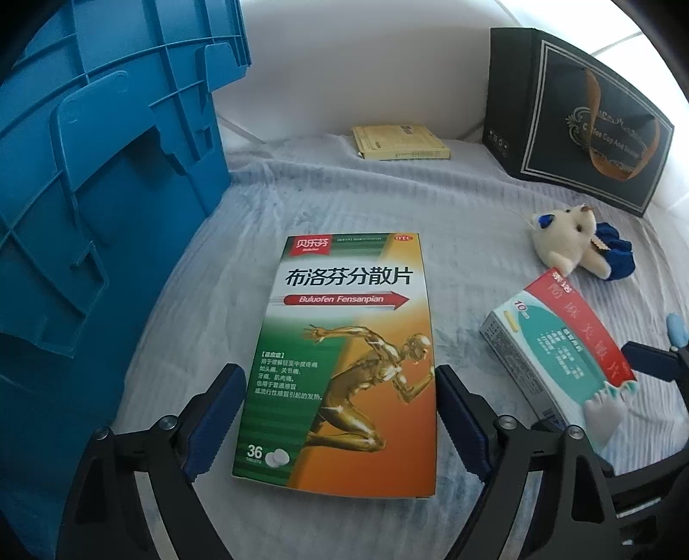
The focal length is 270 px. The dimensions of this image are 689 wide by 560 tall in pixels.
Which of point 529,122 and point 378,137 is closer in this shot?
point 529,122

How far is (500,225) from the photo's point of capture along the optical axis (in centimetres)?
18.0

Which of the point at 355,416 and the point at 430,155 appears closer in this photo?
the point at 355,416

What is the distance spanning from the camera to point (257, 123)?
329 mm

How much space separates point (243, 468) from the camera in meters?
0.09

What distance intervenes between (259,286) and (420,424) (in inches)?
4.99

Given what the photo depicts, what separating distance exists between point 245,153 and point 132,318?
279mm

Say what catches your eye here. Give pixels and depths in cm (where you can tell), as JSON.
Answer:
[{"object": "large blue crate", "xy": [99, 207]}, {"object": "yellow packet", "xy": [400, 141], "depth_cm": 26.5}]

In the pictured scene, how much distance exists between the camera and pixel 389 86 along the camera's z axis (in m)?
0.26

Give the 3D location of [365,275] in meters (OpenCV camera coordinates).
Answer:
(0.014, -0.009, 0.138)

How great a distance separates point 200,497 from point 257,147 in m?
0.40

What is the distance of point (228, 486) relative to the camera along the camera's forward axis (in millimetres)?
97

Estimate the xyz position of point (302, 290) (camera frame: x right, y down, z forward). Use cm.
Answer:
(-2.0, -0.2, 13.8)

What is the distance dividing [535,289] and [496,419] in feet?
0.30

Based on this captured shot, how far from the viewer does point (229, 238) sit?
0.669ft

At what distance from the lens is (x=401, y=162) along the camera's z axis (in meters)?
0.24

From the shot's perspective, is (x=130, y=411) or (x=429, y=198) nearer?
(x=130, y=411)

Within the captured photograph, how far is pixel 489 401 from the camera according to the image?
0.11m
